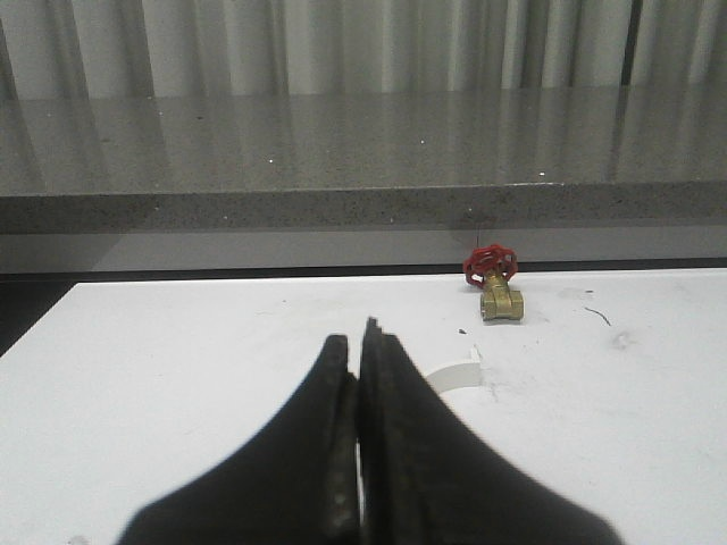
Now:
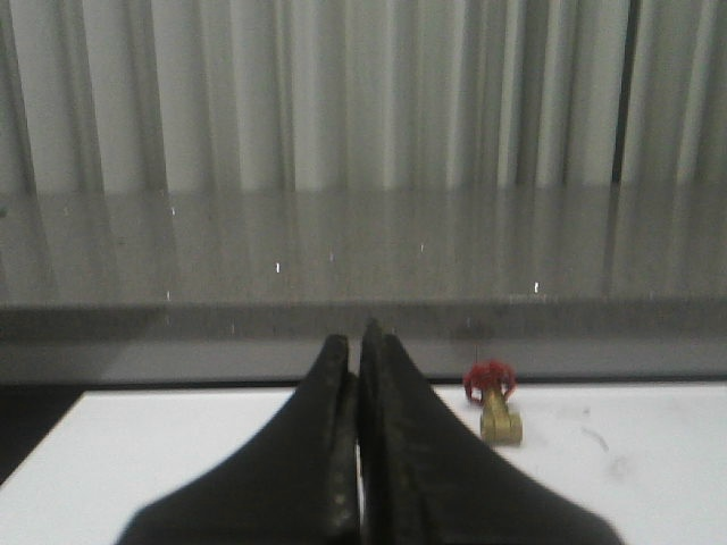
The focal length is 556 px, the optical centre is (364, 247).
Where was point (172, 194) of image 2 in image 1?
[159, 99]
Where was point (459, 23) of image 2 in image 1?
out of view
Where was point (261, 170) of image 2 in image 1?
[253, 74]
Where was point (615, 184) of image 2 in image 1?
[624, 85]
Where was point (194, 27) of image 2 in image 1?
out of view
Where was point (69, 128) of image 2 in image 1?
[48, 28]
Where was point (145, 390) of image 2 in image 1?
[140, 281]
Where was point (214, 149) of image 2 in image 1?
[201, 50]
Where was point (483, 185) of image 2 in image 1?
[485, 88]
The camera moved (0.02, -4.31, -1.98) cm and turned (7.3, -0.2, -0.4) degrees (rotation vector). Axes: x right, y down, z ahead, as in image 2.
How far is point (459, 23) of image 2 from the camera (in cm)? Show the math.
In image 1: out of view, so can't triangulate
Estimated depth ≈ 109.3 cm
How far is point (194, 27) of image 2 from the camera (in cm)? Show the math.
In image 1: out of view, so can't triangulate
Estimated depth ≈ 113.5 cm
